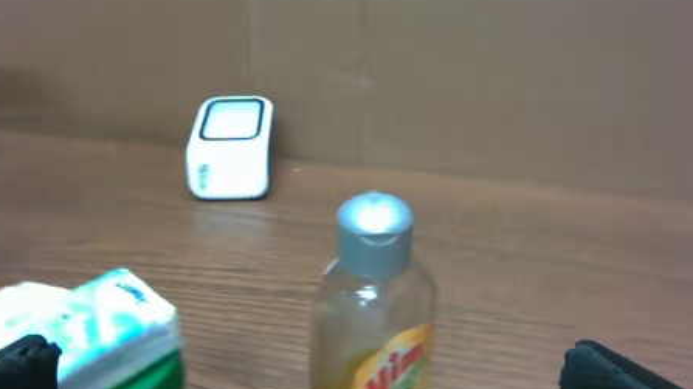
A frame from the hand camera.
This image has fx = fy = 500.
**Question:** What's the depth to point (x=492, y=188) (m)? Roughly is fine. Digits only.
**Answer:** 0.59

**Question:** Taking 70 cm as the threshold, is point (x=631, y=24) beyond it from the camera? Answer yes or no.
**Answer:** no

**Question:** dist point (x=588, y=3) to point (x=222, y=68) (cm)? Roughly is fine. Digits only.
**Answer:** 44

